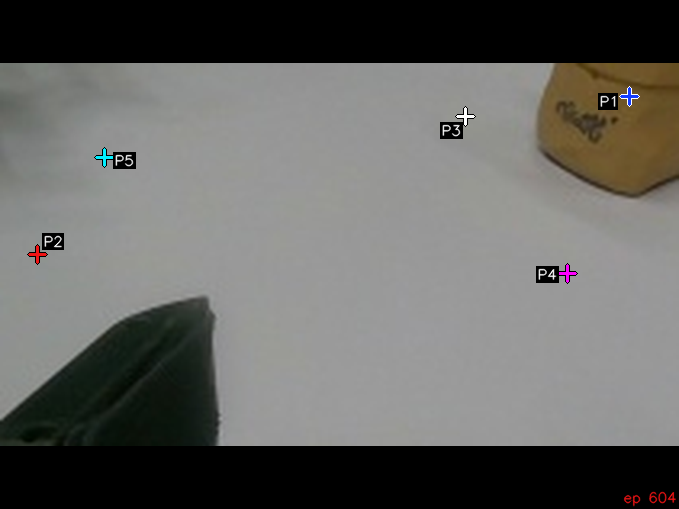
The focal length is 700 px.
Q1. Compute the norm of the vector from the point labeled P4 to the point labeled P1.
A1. 9.2 cm

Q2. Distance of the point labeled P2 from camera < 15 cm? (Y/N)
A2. N

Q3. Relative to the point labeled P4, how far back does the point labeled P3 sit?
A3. 13.4 cm

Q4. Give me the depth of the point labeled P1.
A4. 31.5 cm

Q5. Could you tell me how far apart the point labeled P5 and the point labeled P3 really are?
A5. 20.6 cm

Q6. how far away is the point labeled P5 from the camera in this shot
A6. 39.7 cm

